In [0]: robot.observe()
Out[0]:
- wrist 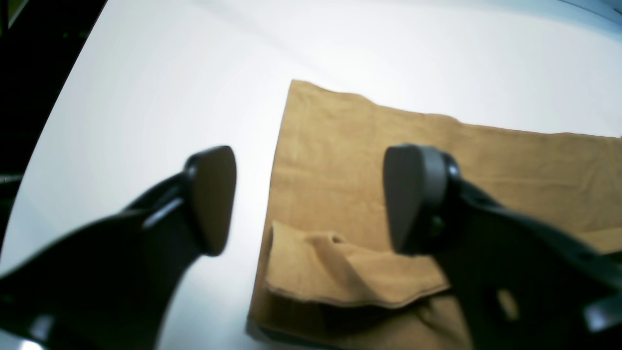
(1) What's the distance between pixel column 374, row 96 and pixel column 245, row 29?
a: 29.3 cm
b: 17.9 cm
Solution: b
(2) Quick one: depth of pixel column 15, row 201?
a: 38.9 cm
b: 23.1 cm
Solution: b
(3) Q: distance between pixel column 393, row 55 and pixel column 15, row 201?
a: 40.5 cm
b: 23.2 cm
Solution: a
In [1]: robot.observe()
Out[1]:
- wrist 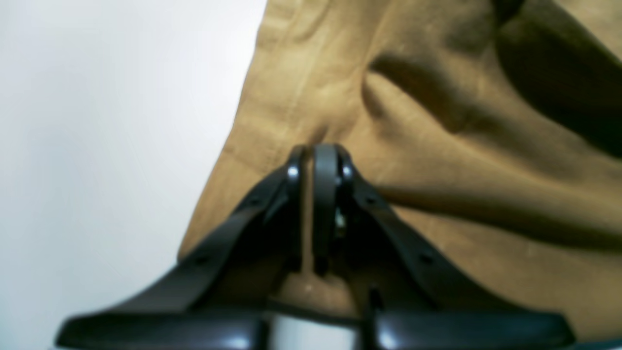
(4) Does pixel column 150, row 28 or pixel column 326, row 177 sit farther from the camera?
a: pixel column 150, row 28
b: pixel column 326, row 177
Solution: a
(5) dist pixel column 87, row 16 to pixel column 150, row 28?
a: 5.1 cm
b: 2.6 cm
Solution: a
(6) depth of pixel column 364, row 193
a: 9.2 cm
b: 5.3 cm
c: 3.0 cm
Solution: a
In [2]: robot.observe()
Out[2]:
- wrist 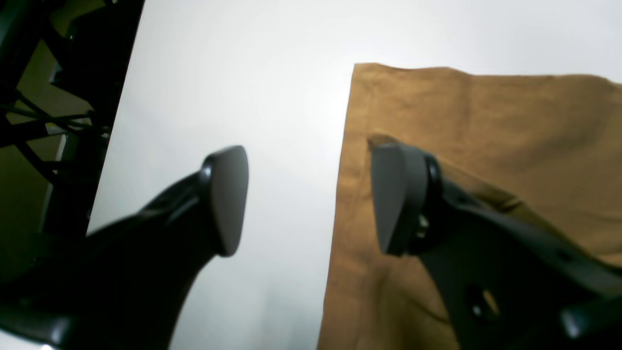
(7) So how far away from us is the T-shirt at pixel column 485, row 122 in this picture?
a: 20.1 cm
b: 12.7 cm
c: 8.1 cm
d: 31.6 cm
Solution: a
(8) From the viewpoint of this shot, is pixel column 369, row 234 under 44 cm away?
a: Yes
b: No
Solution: a
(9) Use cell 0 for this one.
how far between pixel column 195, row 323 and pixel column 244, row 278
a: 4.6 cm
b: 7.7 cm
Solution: a
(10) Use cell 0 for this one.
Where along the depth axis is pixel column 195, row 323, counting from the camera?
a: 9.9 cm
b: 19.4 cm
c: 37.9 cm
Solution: b
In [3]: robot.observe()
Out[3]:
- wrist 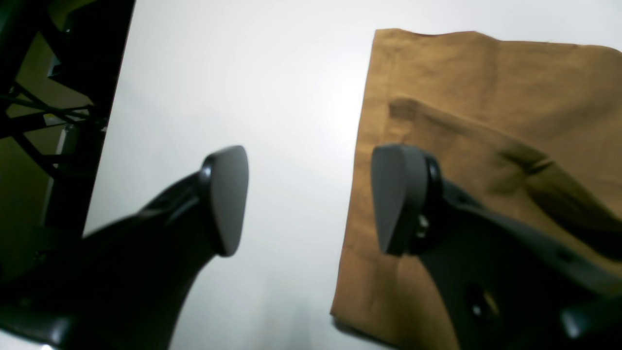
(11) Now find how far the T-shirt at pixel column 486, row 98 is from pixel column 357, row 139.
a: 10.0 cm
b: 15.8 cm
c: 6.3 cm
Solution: a
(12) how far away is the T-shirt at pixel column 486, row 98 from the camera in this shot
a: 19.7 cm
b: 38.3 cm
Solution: a
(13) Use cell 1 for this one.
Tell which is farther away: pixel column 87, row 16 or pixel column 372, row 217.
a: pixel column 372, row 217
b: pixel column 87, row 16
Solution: b
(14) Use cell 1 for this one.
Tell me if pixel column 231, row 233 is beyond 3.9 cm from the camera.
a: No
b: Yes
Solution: b
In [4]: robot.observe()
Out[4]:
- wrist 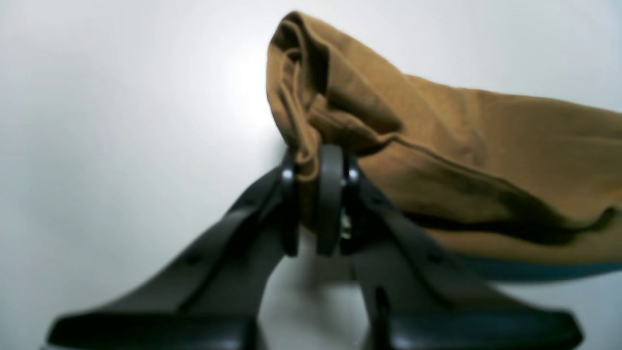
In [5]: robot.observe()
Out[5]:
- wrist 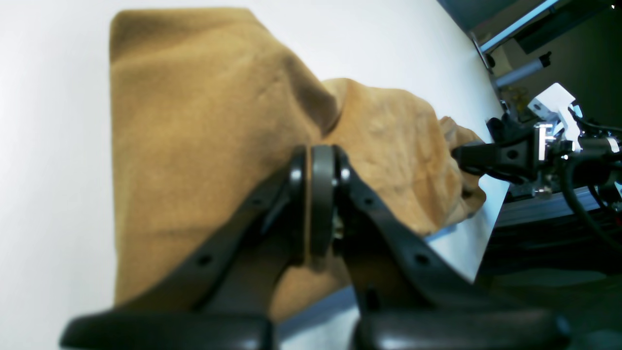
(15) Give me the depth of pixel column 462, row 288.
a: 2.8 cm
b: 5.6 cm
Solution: b
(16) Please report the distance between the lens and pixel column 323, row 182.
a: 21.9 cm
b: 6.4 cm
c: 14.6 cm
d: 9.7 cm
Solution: d
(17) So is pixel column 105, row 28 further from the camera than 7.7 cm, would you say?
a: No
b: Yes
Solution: b
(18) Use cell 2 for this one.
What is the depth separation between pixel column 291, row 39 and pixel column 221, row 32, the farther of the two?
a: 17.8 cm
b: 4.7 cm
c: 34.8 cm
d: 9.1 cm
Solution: b
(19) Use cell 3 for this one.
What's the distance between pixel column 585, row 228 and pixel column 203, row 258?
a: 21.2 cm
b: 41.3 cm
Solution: a
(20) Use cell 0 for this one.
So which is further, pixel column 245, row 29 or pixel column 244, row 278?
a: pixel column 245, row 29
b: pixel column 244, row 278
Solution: a
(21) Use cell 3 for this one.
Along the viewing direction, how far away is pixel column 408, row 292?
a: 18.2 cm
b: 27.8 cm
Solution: a
